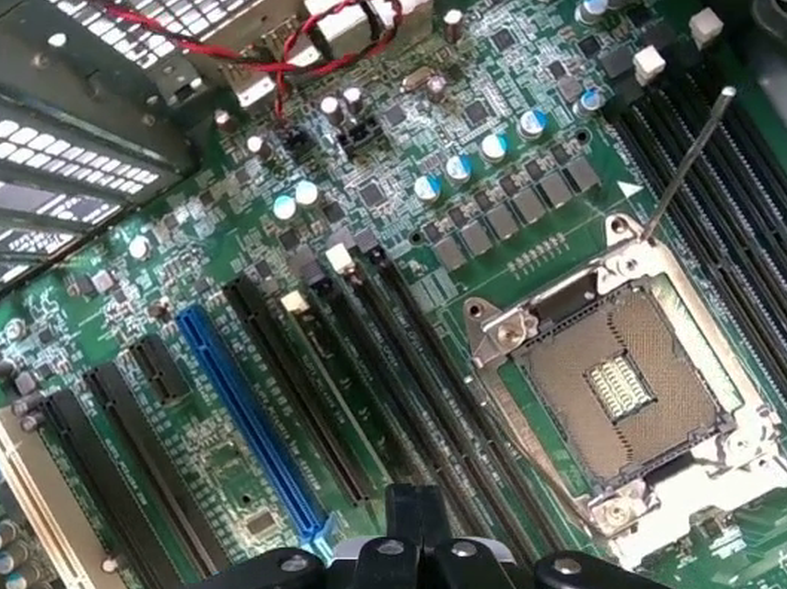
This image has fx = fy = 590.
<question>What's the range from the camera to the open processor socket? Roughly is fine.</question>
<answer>Roughly 20 centimetres from the viewpoint.</answer>
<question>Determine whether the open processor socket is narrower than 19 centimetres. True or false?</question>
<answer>true</answer>
